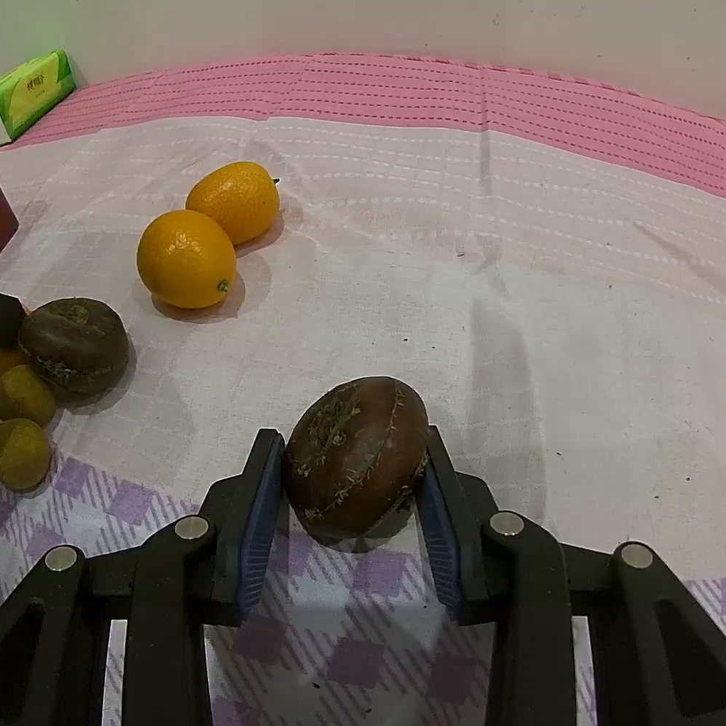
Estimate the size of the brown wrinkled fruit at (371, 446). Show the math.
Actual size ≈ 3.9 cm
Edge pixels: (291, 503), (425, 409)
Size in pixels = √((425 - 291)² + (503 - 409)²) = 164 px
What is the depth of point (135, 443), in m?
0.131
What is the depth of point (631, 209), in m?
0.198
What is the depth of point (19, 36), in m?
0.354
